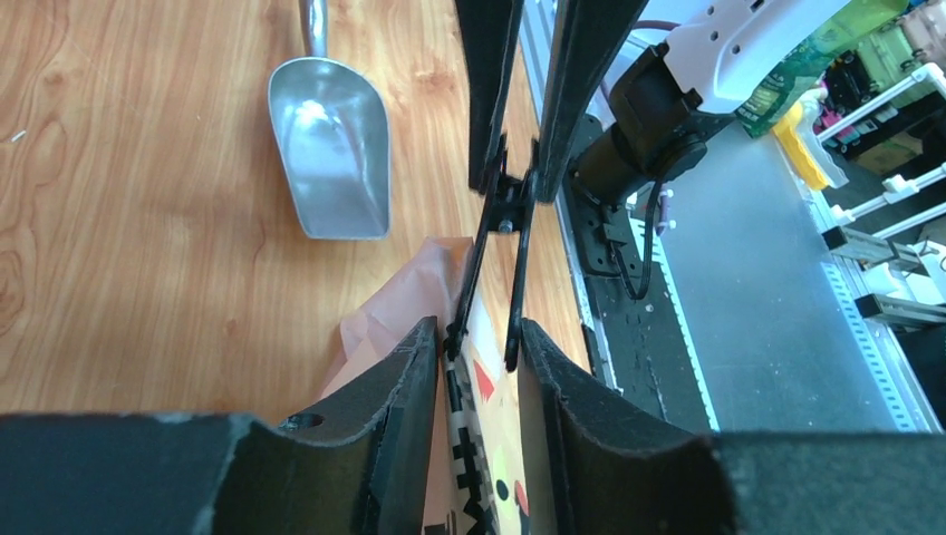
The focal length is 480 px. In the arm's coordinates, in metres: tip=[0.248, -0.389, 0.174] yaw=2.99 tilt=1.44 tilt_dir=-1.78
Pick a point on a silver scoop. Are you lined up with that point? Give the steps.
Silver scoop: pixel (326, 105)
Spot straight below the gripper: (477, 328)
Gap right in the picture: about -0.059 m
Gap up in the picture: about 0.222 m
Picture right, in the arm's axes = (cos(yaw), sin(yaw)) = (cos(2.99), sin(2.99)) = (-0.989, 0.151)
Picture up, in the arm's axes = (-sin(yaw), cos(yaw)) = (-0.151, -0.989)
Move = gap right * picture right + gap up * picture up = -0.059 * (-0.989, 0.151) + 0.222 * (-0.151, -0.989) = (0.025, -0.228) m
Goal = tip + move = (0.248, -0.389) + (0.025, -0.228) = (0.273, -0.617) m
Length of the move = sqrt(0.025^2 + (-0.228)^2) = 0.229 m
Lined up (within 0.02 m)? 0.229 >= 0.02, so no
